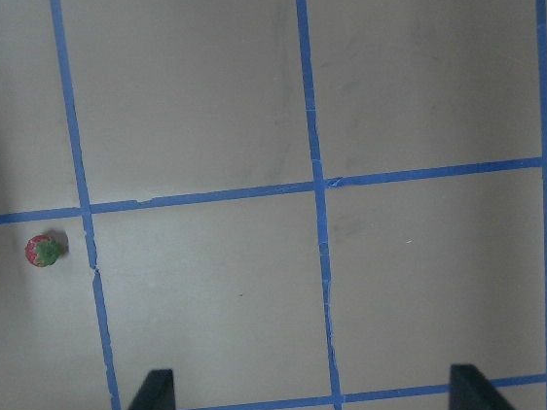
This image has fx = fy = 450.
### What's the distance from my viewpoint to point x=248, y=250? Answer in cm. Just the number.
47.7

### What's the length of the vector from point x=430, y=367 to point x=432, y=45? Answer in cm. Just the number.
34.1

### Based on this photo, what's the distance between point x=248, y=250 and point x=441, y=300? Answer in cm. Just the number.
21.4

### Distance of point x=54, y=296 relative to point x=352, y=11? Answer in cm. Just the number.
42.8

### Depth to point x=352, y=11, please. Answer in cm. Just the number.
45.1

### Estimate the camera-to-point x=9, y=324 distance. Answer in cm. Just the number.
48.5

